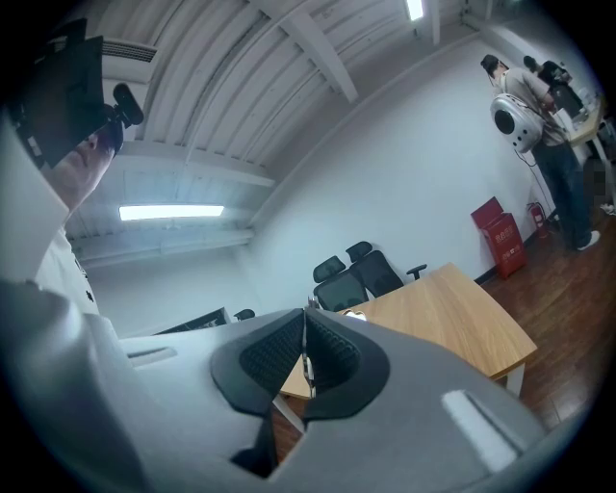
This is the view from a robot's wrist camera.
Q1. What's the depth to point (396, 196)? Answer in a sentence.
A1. The camera is separated from point (396, 196) by 1.29 m.

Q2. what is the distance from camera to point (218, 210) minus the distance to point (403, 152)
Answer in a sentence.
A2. The distance from the camera to point (218, 210) minus the distance to point (403, 152) comes out to 0.24 m.

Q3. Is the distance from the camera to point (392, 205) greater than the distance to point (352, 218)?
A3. Nope

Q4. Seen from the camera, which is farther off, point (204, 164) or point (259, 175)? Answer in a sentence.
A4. Of point (204, 164) and point (259, 175), the one sitting further away is point (259, 175).

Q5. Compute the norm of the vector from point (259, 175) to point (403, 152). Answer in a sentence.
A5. Point (259, 175) and point (403, 152) sit about 1.73 m from each other.

